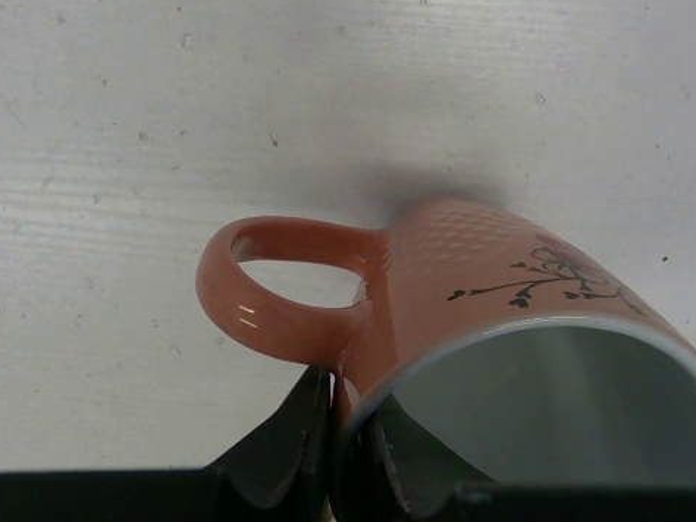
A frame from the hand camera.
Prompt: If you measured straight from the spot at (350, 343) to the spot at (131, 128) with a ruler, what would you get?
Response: around 11.5 cm

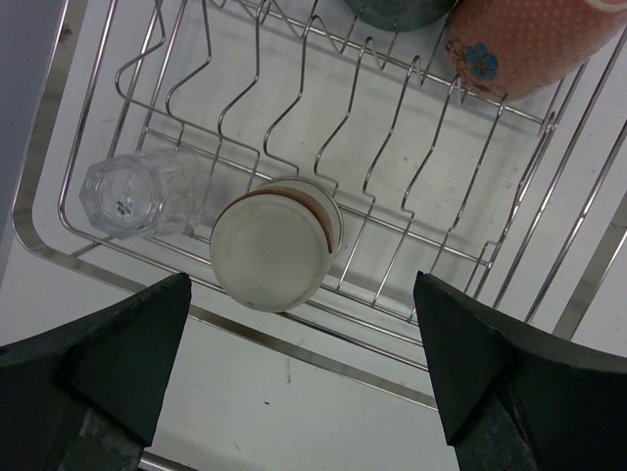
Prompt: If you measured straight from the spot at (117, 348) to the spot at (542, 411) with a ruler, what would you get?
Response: around 9.5 cm

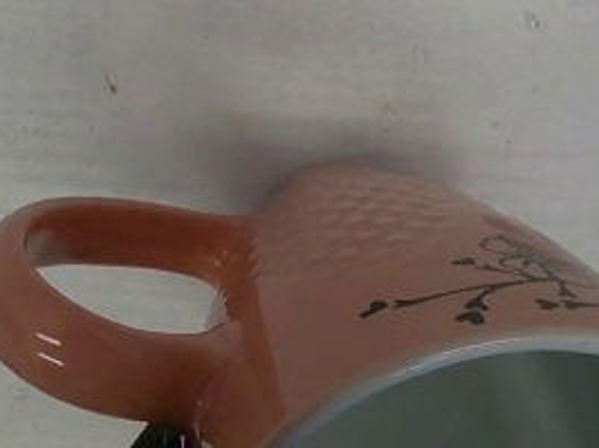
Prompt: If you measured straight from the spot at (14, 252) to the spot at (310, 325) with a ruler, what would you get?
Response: around 4.7 cm

